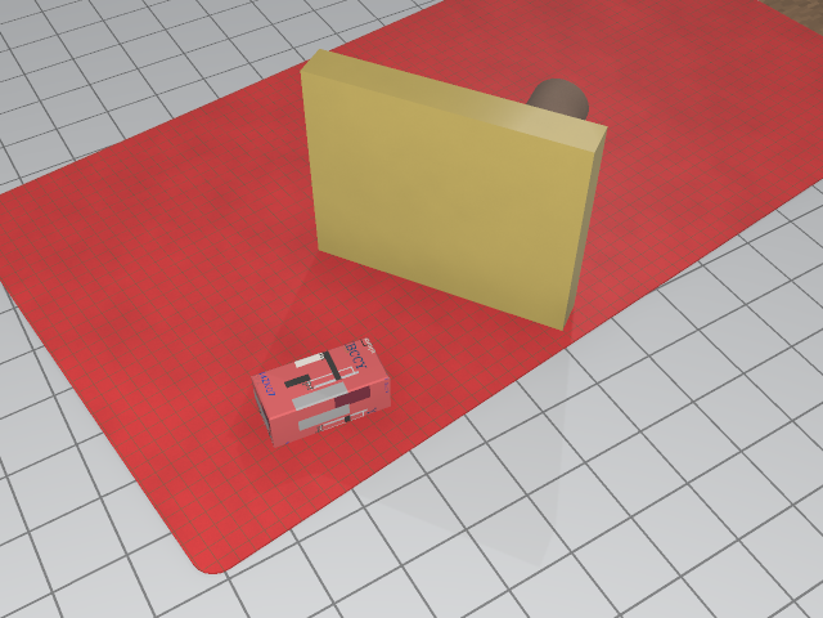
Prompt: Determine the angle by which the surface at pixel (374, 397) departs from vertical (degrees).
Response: 0

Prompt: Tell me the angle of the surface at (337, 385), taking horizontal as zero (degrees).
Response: 0

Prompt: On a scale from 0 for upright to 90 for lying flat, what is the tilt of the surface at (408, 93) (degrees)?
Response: 88

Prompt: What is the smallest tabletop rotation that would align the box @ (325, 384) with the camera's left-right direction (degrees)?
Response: 24

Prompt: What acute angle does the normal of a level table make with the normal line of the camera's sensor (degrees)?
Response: 41

